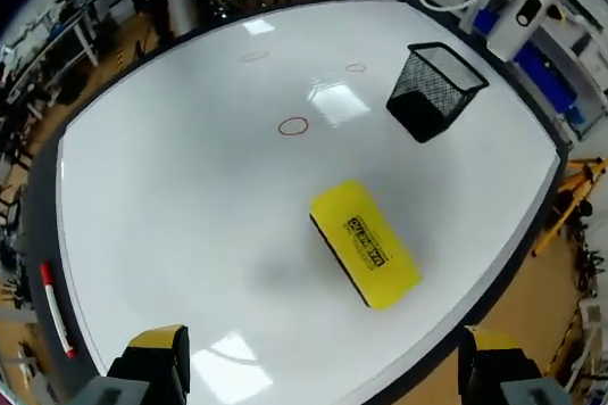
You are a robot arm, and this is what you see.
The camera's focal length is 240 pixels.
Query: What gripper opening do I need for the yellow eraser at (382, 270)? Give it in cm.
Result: Something like 5.2 cm.
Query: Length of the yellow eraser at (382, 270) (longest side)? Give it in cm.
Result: Best guess, 10.8 cm.
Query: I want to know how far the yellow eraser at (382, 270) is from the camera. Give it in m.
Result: 0.189 m or so.
